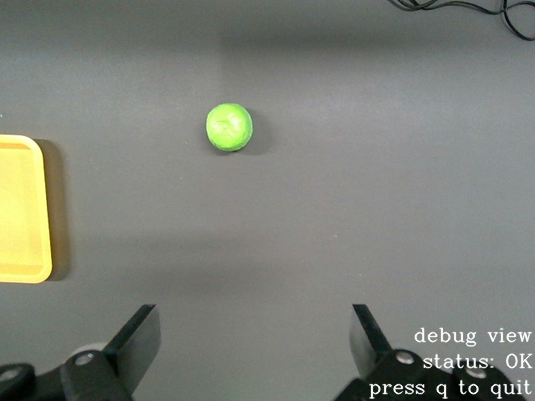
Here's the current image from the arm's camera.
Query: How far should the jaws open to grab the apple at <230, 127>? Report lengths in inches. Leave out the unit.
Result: 2.9
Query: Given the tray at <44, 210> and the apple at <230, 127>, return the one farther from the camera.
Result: tray
